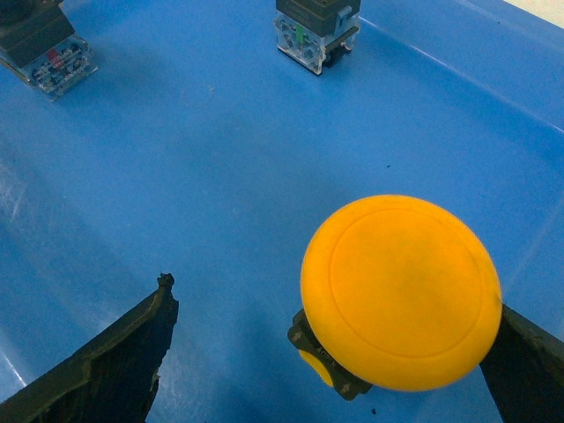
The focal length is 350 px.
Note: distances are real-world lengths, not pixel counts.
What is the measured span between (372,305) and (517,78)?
167 mm

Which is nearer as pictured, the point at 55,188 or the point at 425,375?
the point at 425,375

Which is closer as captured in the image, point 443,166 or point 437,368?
point 437,368

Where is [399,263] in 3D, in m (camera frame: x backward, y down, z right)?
(-0.068, 0.008, 0.022)

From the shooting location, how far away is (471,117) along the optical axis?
0.17 metres

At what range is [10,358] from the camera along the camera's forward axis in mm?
129

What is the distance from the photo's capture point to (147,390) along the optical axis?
86mm

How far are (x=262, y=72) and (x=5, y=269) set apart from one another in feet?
0.50

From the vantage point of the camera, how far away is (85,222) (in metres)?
0.15

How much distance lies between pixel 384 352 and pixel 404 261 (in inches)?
0.70

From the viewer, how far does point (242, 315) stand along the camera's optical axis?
135mm

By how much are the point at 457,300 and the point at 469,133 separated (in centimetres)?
13.3

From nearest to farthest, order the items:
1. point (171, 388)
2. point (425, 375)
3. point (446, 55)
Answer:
point (425, 375) → point (171, 388) → point (446, 55)

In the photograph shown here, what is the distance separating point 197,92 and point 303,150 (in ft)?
0.22

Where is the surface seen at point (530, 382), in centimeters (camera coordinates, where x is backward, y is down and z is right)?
(-7.6, 3.6, 5.4)

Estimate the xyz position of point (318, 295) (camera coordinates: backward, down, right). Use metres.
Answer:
(-0.067, 0.014, 0.006)

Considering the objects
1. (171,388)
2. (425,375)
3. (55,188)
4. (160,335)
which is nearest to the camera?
(425,375)

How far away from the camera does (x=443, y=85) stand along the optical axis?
0.18m

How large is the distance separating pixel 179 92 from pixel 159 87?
0.01 metres

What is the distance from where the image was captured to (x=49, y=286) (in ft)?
0.46

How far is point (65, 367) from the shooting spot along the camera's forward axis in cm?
6.5

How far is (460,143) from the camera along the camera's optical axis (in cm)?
16.8

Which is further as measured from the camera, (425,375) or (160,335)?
(160,335)
